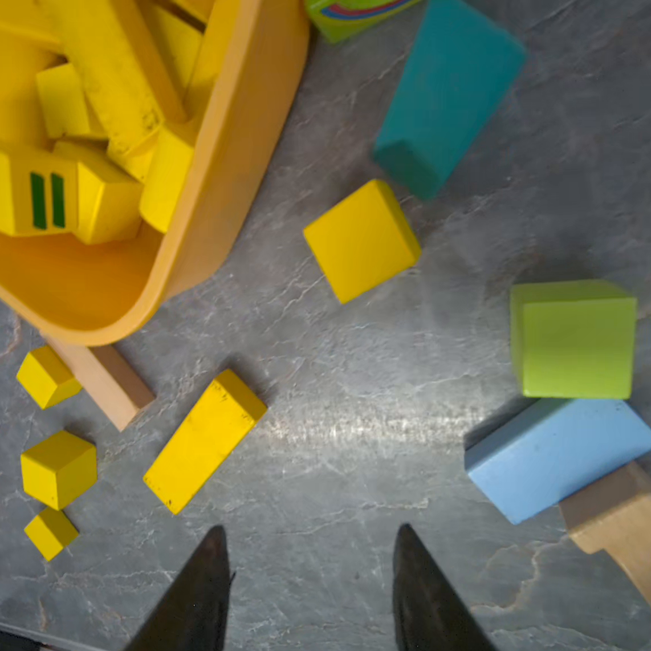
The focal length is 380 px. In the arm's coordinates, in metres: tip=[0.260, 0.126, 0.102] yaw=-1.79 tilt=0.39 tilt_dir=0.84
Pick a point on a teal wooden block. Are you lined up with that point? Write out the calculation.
Teal wooden block: pixel (450, 89)
Where the gripper would land: (376, 396)
Error right in the image ≈ 0.022 m
Error up in the image ≈ 0.108 m
Image right, in the arm's axes = (cos(yaw), sin(yaw)) = (cos(-1.79), sin(-1.79)) = (-0.217, -0.976)
Image up, in the arm's axes = (-sin(yaw), cos(yaw)) = (0.976, -0.217)
Move = error right × image right + error up × image up = 0.022 × (-0.217, -0.976) + 0.108 × (0.976, -0.217) = (0.101, -0.045) m
Target = tip + move = (0.260, 0.126) + (0.101, -0.045) = (0.361, 0.081) m
Length of the move = √(0.101² + (-0.045)²) = 0.111 m
Lined up (within 0.02 m)? 0.111 ≥ 0.02, so no
